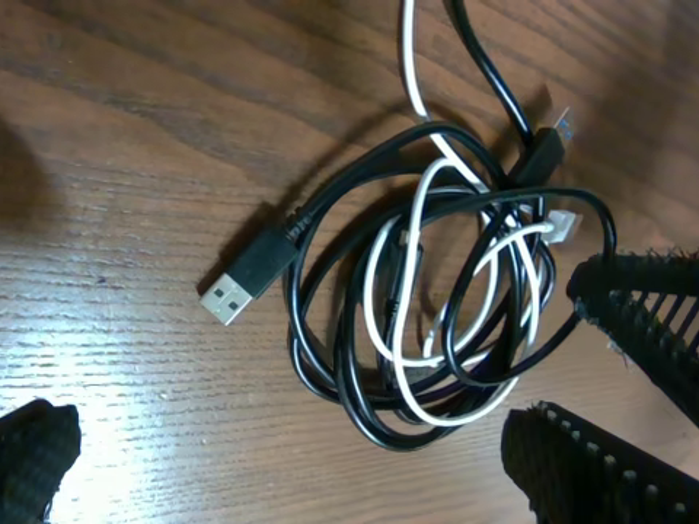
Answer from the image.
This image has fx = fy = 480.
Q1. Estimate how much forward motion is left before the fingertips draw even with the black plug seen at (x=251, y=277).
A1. around 0.06 m

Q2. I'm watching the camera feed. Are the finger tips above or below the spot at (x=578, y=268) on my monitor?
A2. below

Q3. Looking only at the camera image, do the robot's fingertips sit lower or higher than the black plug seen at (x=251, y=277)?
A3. lower

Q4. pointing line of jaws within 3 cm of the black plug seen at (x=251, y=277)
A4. yes

